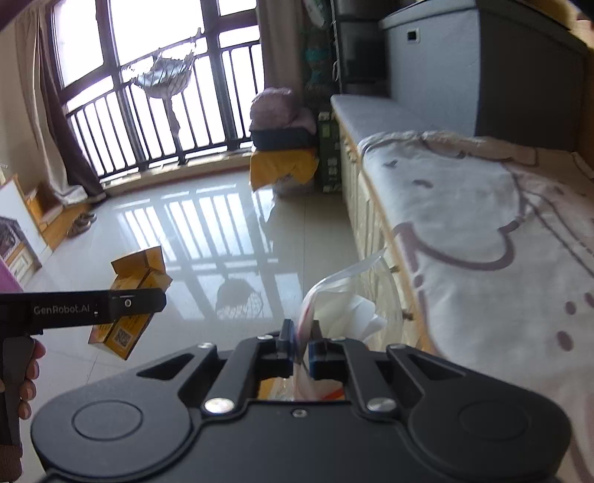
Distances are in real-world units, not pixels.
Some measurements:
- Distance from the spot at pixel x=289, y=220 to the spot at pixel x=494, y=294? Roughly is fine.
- Approx. 1.2 meters
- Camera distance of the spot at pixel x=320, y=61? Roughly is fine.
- Approx. 1.3 meters
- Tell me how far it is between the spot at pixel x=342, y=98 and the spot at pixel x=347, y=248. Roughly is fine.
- Approx. 0.6 meters
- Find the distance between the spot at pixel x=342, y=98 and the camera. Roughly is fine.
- Approx. 1.0 meters
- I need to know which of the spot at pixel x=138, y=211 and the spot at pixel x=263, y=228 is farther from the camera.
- The spot at pixel x=138, y=211
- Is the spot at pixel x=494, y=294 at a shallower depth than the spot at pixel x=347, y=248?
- Yes
